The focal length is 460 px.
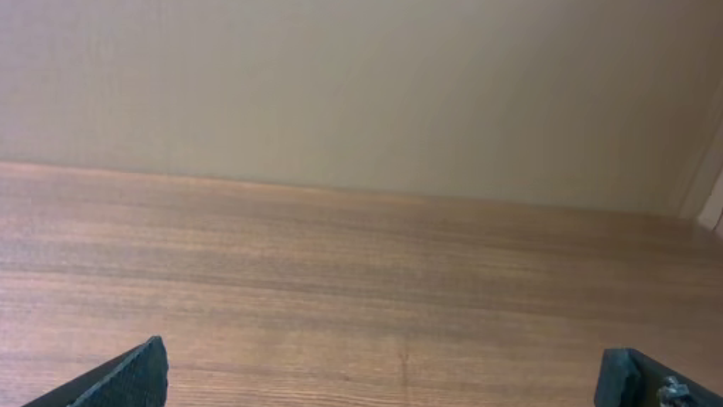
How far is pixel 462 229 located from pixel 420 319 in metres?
0.190

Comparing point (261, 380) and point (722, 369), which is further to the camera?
point (722, 369)

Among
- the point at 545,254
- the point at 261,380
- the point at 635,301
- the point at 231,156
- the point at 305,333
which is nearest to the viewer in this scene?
the point at 261,380

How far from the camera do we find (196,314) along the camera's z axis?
0.385 metres

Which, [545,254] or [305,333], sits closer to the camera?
[305,333]

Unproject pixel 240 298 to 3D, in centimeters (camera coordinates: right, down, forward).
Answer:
(-10.5, 8.3, 40.8)

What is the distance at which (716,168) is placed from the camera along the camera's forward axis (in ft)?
2.084

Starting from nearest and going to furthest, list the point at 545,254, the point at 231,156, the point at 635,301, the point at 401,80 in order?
1. the point at 635,301
2. the point at 545,254
3. the point at 401,80
4. the point at 231,156

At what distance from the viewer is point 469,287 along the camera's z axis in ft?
1.489

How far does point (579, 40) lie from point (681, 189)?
288 millimetres

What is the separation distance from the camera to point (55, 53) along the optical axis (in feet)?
1.853

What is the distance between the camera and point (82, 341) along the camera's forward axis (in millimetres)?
347

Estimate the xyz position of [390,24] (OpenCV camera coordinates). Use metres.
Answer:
(0.036, -0.217, 0.554)

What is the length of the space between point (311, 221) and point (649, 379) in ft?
1.564

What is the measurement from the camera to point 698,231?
625mm

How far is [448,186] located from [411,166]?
0.201ft

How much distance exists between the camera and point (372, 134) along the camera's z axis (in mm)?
610

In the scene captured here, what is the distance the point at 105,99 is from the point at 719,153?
837 millimetres

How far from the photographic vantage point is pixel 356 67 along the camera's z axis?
0.574m

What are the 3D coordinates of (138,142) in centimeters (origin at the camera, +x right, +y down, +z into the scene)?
(-28.8, -7.9, 61.1)

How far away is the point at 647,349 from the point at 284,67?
19.43 inches

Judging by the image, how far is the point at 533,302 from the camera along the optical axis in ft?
1.439

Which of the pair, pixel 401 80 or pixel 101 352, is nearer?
pixel 101 352
